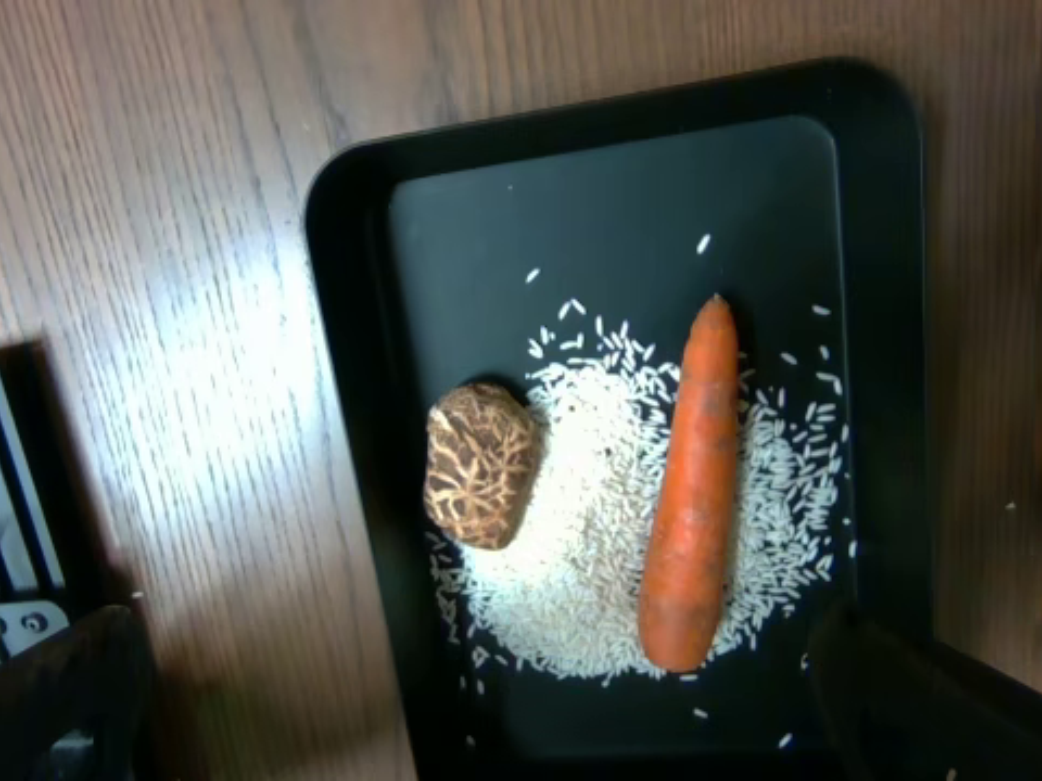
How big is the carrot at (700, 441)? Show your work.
Physical size ~ 13.6 cm
Edges: (672, 669), (719, 296)
Size in pixels = sqrt((719 - 672)**2 + (669 - 296)**2) = 376 px
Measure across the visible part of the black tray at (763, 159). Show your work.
Physical size ~ 18.8 cm
Edges: (363, 500), (923, 400)
Size in pixels = sqrt((923 - 363)**2 + (500 - 400)**2) = 569 px
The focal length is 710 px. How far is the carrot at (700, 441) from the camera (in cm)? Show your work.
Distance from the camera = focal length * physical size / size in pixels = 710 * 13.6 / 376 = 25.7 cm
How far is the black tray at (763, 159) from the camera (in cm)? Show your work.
Distance from the camera = focal length * physical size / size in pixels = 710 * 18.8 / 569 = 23.5 cm
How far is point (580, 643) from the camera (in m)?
0.289
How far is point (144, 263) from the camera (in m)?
0.282
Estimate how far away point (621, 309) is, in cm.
25.5
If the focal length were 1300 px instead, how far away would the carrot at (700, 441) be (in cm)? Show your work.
Distance from the camera = focal length * physical size / size in pixels = 1300 * 13.6 / 376 = 47.0 cm
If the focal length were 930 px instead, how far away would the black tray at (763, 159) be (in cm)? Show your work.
Distance from the camera = focal length * physical size / size in pixels = 930 * 18.8 / 569 = 30.7 cm
